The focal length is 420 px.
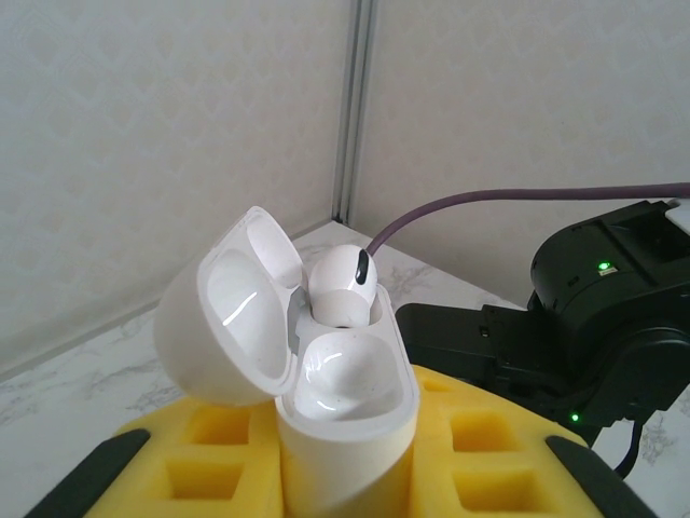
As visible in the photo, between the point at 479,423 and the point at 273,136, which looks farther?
the point at 273,136

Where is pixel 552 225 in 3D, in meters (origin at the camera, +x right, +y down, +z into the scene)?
(0.344, -0.055, 0.686)

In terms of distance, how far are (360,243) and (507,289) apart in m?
0.286

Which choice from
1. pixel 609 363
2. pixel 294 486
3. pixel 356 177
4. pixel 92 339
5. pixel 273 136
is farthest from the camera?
pixel 356 177

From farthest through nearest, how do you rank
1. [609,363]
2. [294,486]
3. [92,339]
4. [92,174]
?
[92,339]
[92,174]
[609,363]
[294,486]

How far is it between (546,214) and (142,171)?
23.83 inches

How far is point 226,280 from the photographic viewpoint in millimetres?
68

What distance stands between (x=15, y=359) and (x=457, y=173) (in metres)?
0.702

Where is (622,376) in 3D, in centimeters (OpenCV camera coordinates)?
(11.9, 5.0, 17.8)

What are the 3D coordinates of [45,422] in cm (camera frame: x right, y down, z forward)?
(-30.7, 16.9, 43.3)

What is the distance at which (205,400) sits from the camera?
6.4cm

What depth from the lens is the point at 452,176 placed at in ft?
2.493

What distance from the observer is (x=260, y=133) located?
66.8 centimetres

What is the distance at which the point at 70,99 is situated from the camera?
434mm

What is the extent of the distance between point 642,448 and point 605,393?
406mm

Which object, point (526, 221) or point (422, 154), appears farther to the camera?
point (422, 154)

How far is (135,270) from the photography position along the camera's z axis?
589mm

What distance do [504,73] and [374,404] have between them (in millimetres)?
701

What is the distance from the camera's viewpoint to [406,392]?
62 millimetres

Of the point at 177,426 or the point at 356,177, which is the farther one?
the point at 356,177

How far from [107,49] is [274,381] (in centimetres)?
50.8

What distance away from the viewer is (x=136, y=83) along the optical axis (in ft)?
1.577

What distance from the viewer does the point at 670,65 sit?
20.71 inches
